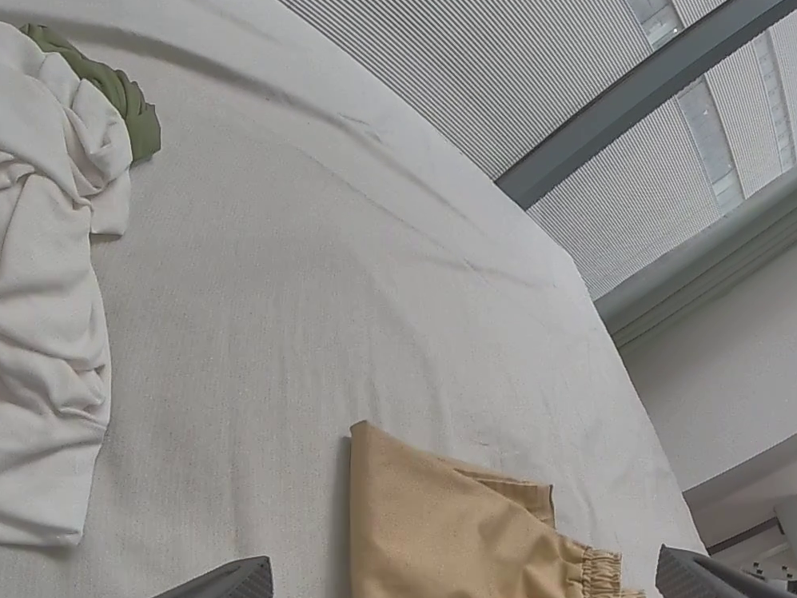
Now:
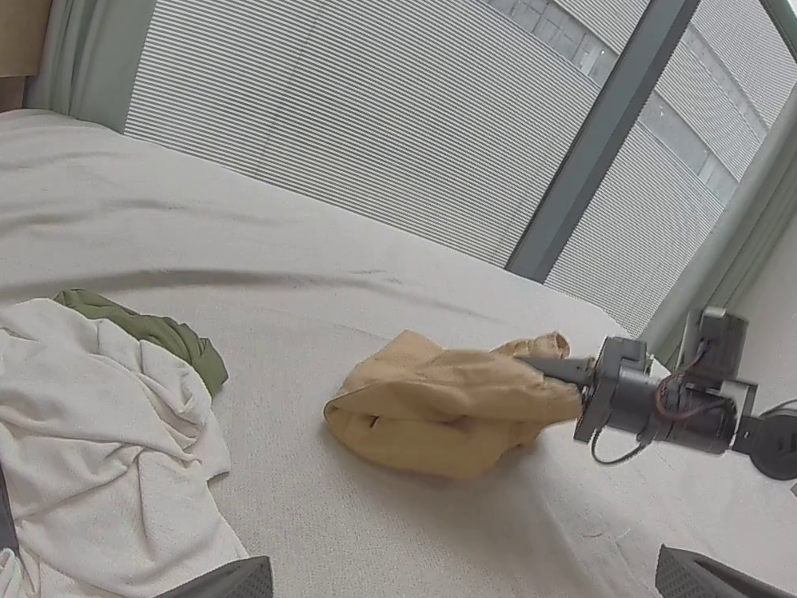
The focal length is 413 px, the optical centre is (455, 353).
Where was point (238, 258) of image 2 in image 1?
[221, 55]
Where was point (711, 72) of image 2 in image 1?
[766, 85]
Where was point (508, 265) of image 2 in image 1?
[498, 179]
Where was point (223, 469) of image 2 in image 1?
[115, 230]
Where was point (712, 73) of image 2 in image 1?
[767, 88]
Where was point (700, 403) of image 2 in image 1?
moved
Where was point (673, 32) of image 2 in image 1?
[747, 30]
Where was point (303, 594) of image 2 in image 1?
[148, 379]
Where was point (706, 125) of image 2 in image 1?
[740, 131]
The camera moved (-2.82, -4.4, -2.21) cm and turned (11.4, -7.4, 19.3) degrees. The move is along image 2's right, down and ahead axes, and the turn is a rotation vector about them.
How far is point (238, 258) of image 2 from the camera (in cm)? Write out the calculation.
Same point in image 1: (221, 55)
Lens distortion: too large to triangulate
Depth ≈ 51.5 cm
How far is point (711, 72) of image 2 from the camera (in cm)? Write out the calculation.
Same point in image 1: (766, 85)
Lens distortion: too large to triangulate
Depth ≈ 120.6 cm
